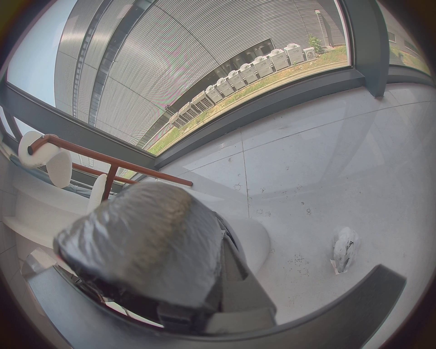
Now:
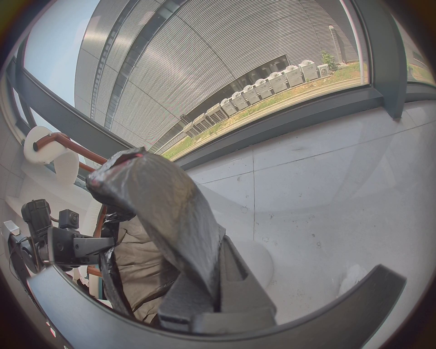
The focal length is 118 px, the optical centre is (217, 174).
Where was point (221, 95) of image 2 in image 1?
[205, 82]
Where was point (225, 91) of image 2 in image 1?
[209, 78]
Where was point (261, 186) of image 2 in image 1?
[251, 163]
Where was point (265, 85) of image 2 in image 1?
[251, 70]
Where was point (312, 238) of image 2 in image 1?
[302, 206]
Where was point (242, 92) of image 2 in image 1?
[227, 78]
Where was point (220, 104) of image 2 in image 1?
[205, 92]
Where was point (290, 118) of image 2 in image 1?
[274, 100]
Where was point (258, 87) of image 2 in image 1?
[243, 72]
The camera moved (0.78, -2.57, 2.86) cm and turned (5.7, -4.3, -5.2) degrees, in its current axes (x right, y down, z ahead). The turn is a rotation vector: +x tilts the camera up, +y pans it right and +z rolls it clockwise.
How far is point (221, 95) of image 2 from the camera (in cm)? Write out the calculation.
Match in image 1: (205, 82)
Lens distortion: too large to triangulate
Estimated depth ~ 42.2 cm
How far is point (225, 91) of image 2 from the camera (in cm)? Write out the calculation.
Match in image 1: (209, 78)
Lens distortion: too large to triangulate
Estimated depth ~ 40.7 cm
